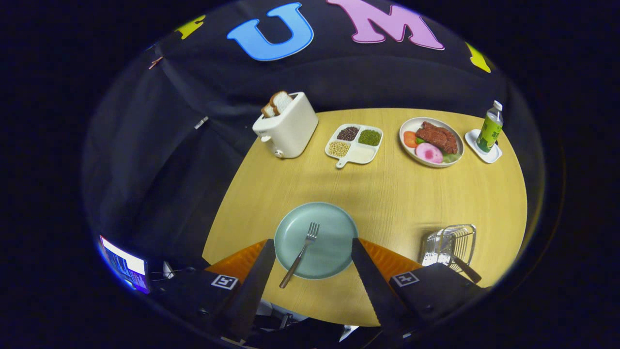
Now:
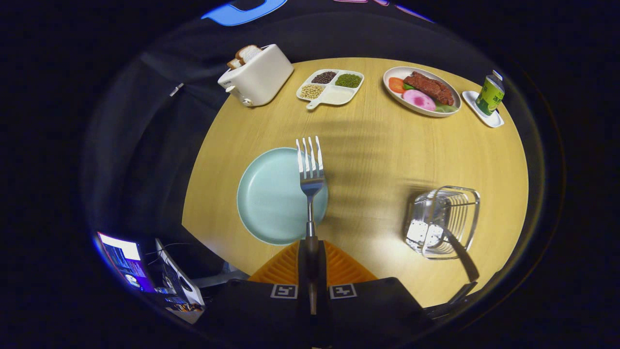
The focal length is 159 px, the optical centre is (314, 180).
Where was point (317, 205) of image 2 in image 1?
[345, 252]
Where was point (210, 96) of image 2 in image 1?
[233, 135]
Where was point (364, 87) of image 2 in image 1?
[383, 145]
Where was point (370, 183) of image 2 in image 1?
[391, 229]
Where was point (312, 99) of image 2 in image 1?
[340, 157]
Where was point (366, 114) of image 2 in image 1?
[386, 171]
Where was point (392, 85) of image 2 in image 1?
[407, 140]
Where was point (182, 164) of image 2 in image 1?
[201, 200]
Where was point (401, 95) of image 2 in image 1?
[414, 150]
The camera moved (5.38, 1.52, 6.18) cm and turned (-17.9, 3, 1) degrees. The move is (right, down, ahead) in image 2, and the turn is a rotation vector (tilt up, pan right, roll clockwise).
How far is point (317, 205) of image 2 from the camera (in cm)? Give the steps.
Match in image 1: (345, 252)
Lens distortion: too large to triangulate
Estimated depth ~ 28.0 cm
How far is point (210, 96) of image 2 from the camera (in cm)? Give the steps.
Match in image 1: (233, 135)
Lens distortion: too large to triangulate
Estimated depth ~ 68.7 cm
